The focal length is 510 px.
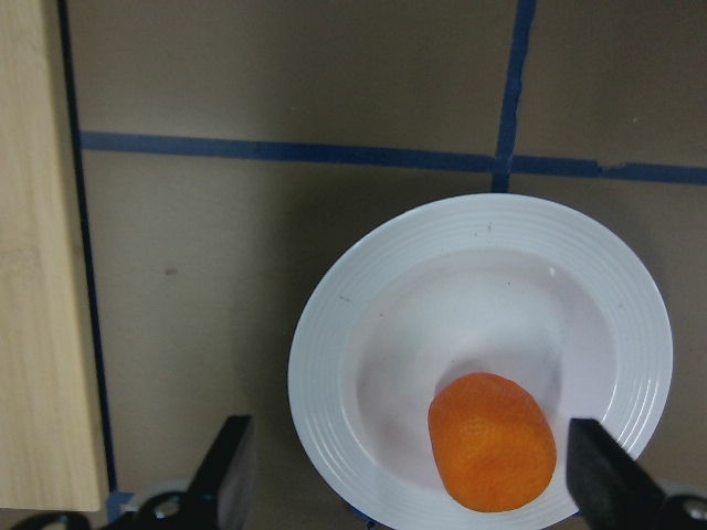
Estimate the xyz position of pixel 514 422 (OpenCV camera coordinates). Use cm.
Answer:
(8.3, 8.2, 27.0)

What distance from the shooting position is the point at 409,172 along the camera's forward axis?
29.3 cm

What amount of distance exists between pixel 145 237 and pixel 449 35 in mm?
204

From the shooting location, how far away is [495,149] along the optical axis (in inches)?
11.41

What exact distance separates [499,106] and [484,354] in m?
0.149

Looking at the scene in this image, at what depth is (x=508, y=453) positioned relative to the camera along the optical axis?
26.4 cm

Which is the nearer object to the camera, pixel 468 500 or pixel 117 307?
pixel 468 500

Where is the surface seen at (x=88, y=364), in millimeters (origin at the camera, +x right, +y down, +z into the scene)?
(-166, 61, 318)

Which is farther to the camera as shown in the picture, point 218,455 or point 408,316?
point 408,316

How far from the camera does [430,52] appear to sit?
0.896ft

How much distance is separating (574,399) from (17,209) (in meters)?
0.347

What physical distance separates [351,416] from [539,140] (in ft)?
0.641

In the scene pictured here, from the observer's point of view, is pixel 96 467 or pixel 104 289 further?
pixel 96 467

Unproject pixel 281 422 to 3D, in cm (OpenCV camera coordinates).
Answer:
(-5.0, 10.3, 34.0)

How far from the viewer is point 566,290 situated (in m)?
0.293

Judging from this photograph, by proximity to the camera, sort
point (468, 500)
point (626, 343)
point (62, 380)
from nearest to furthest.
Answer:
1. point (468, 500)
2. point (626, 343)
3. point (62, 380)

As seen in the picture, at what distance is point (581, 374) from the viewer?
0.316 m

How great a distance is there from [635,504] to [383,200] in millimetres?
211

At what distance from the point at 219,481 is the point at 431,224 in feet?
0.594

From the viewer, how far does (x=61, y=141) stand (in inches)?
10.93

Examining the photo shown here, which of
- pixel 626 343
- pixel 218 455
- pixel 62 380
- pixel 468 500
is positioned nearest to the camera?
pixel 218 455

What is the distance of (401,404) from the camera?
32.9 centimetres

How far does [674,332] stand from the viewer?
1.074ft
